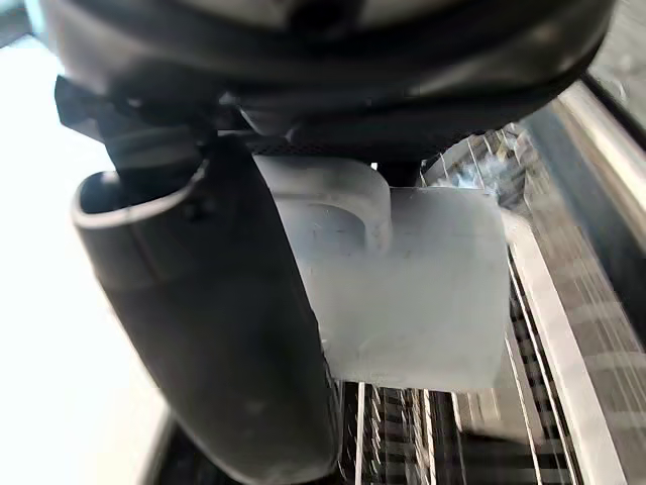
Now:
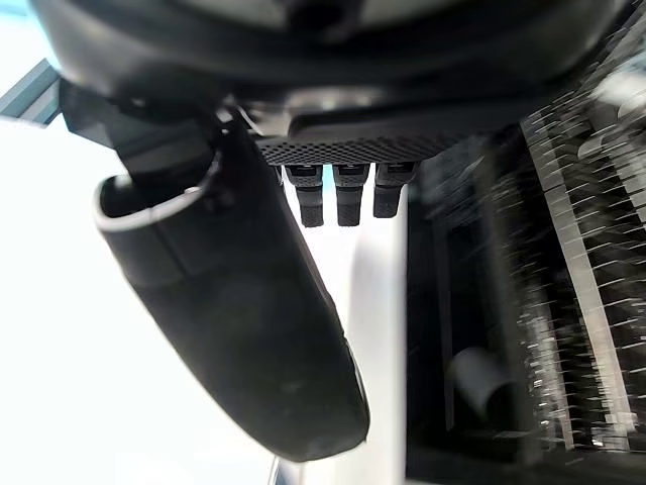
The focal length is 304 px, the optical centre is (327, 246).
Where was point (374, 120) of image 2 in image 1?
on the gripper
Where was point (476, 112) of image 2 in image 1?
on the gripper
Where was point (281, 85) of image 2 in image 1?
on the gripper
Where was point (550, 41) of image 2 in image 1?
on the gripper
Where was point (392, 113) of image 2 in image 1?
on the gripper
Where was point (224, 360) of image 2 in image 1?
on the gripper
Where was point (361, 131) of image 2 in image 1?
on the gripper
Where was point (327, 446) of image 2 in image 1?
on the gripper
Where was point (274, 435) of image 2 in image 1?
on the gripper
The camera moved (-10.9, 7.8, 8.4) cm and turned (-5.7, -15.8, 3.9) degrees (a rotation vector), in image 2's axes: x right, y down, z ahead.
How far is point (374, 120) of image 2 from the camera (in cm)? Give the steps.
In image 1: it moves with the camera, so can't triangulate
Depth ≈ 5.6 cm
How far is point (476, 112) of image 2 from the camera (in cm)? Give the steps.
In image 1: it moves with the camera, so can't triangulate
Depth ≈ 5.4 cm
